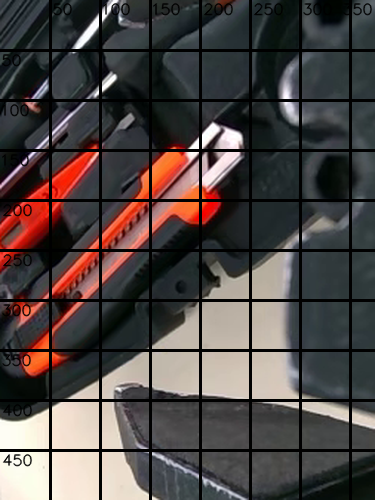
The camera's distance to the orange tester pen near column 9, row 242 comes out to 26.6 centimeters.
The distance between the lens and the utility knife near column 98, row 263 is 23.7 centimeters.
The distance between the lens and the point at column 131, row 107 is 23.9 centimeters.
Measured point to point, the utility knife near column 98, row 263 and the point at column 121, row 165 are 4.0 centimeters apart.
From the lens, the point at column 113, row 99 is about 24.0 centimeters away.
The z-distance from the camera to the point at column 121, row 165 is 23.4 centimeters.
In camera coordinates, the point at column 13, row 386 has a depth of 27.1 centimeters.
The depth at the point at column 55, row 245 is 26.6 centimeters.
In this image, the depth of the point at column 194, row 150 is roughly 21.3 centimeters.
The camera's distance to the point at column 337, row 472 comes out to 6.6 centimeters.
